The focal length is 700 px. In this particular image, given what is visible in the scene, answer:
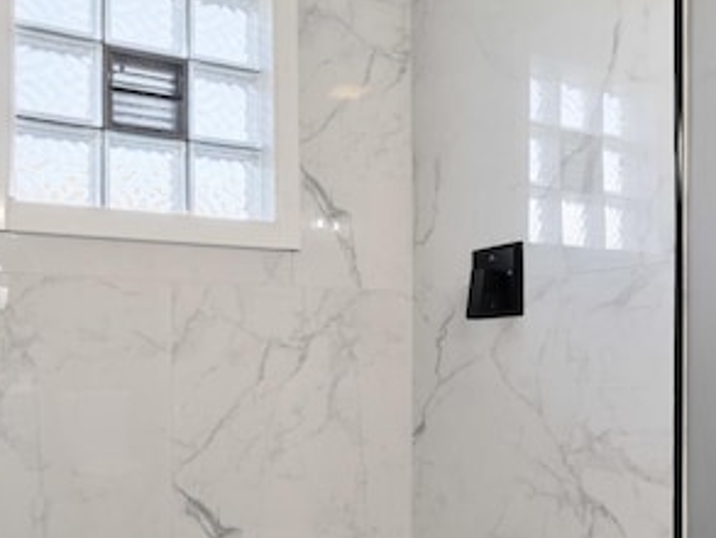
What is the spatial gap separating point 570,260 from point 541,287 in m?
0.10

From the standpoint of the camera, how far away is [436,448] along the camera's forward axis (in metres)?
1.89

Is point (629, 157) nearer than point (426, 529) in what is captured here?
Yes

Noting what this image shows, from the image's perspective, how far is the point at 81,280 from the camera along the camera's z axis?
1.57 m

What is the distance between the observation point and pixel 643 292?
4.50 feet

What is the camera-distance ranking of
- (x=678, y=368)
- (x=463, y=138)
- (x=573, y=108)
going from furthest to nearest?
(x=463, y=138)
(x=573, y=108)
(x=678, y=368)

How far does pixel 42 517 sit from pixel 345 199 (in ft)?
3.60

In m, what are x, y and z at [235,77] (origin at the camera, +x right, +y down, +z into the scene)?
(-0.33, -0.50, 1.91)

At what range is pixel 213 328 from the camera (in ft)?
5.64

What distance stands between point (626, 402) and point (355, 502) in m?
0.82

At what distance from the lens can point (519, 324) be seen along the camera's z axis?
1.66 m

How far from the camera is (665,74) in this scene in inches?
54.4

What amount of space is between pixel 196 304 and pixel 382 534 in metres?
0.84

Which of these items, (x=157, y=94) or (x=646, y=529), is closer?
(x=646, y=529)

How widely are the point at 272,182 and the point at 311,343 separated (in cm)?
43

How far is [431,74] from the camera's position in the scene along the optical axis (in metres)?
2.02

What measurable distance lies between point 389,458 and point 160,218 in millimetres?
910

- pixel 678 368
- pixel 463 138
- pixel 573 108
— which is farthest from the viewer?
pixel 463 138

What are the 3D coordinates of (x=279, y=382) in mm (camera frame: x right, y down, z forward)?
(-206, 300, 1801)

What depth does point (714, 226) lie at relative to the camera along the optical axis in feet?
4.16

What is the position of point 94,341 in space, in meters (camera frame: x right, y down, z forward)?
(-0.61, 0.17, 1.57)

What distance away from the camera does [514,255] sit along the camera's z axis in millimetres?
1671
